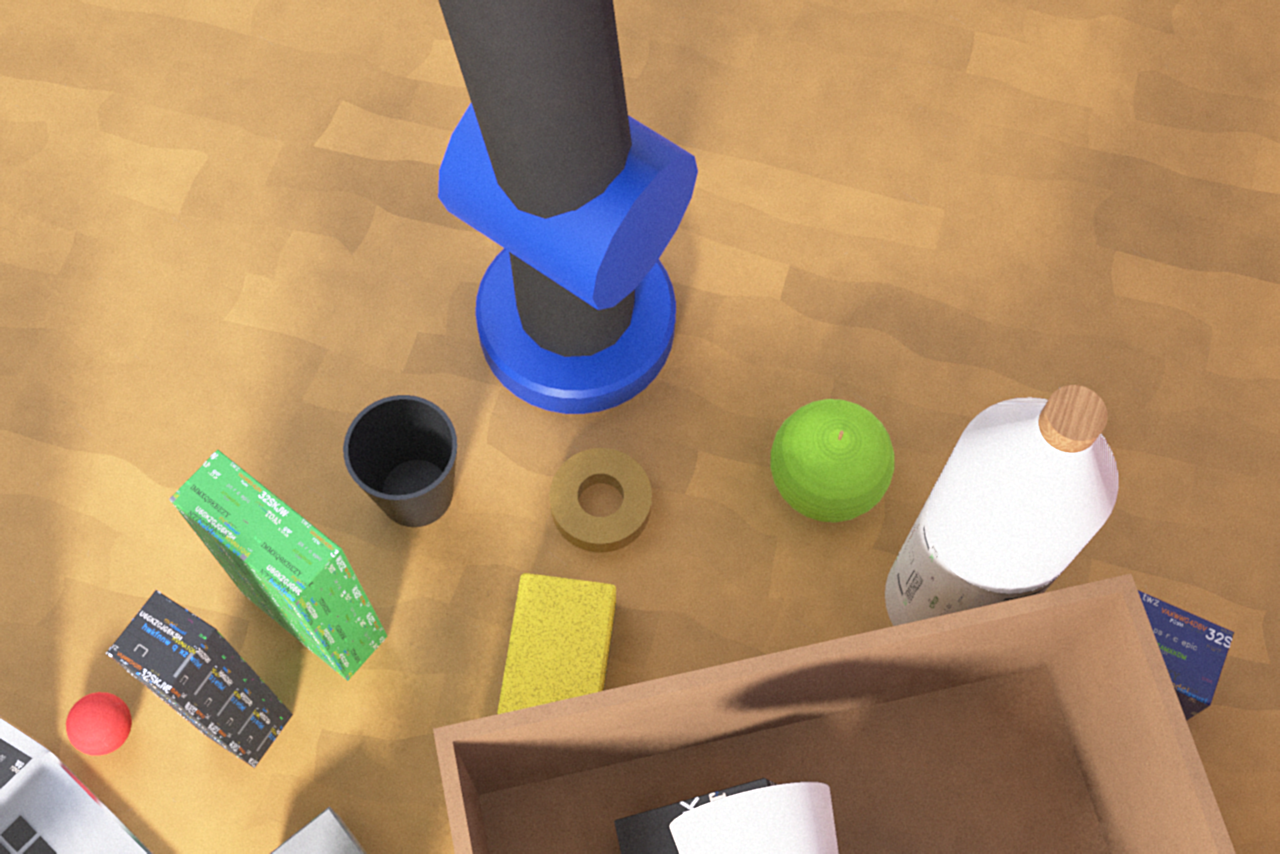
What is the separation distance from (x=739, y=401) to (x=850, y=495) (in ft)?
0.428

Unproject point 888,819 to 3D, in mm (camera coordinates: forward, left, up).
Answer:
(963, -159, -250)

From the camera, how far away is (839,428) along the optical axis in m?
0.990

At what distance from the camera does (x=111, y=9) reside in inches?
47.70

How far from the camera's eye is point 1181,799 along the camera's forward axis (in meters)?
0.827

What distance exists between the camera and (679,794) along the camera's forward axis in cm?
96.7

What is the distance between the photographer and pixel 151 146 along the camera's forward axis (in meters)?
1.161

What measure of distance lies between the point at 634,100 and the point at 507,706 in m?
0.495

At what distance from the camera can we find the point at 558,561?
103.2 centimetres

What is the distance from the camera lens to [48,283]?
1.112 m

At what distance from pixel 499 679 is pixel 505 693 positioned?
40 mm

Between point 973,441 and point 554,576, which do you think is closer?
point 973,441

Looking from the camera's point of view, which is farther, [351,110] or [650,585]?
[351,110]

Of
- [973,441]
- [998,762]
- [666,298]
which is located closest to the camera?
[973,441]

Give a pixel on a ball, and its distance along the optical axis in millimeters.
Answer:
(98, 723), 946 millimeters

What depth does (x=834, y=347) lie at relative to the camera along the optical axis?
1.099m

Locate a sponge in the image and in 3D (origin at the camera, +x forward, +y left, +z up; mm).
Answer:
(557, 641), at (973, 53, -138)

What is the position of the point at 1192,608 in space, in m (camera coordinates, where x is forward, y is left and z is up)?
(1.024, -0.375, -0.123)

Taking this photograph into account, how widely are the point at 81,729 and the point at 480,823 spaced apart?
259 millimetres
